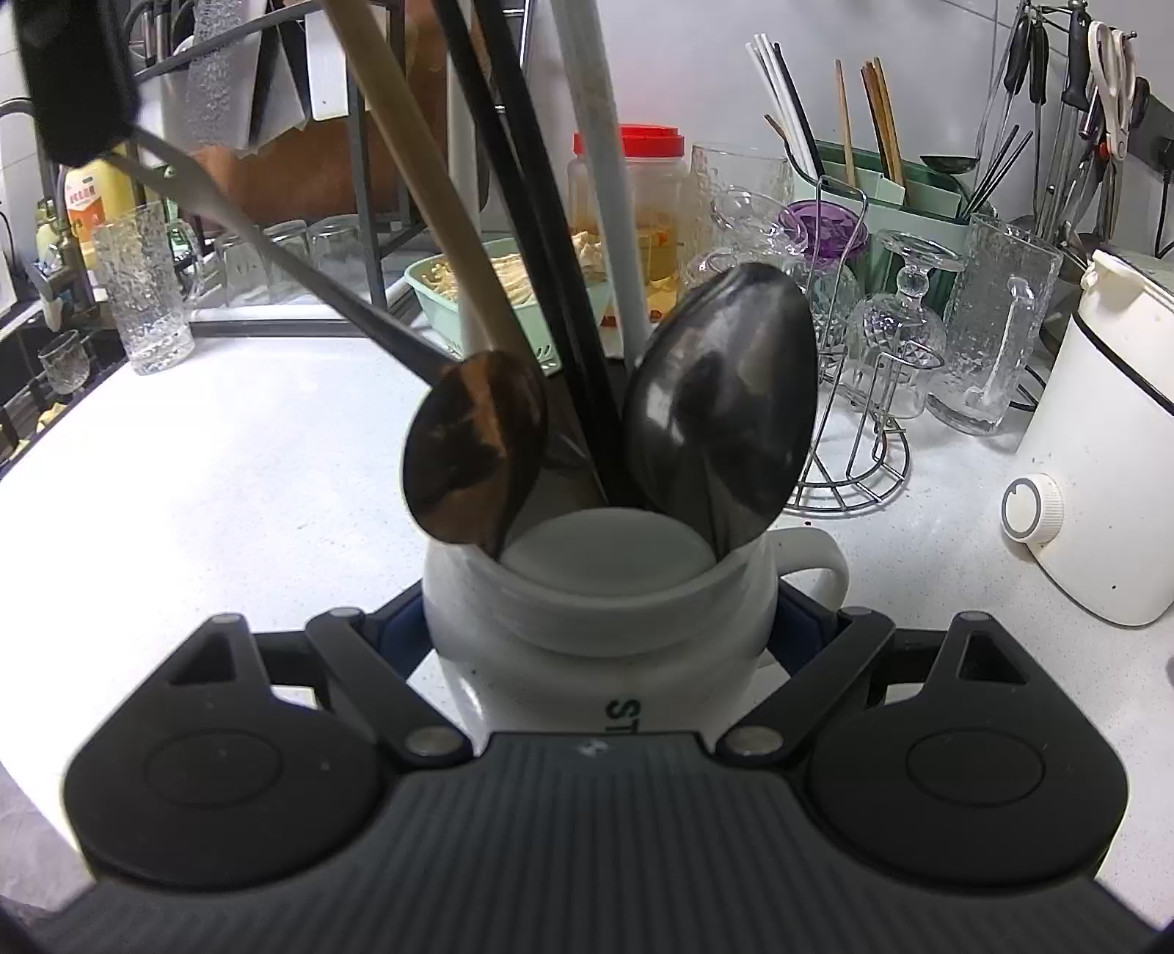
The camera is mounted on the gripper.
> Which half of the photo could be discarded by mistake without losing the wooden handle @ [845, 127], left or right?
left
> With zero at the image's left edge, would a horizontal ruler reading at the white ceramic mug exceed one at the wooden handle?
no
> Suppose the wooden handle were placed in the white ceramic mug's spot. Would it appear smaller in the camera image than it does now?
no
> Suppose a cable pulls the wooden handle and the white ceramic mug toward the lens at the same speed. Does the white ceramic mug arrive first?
yes
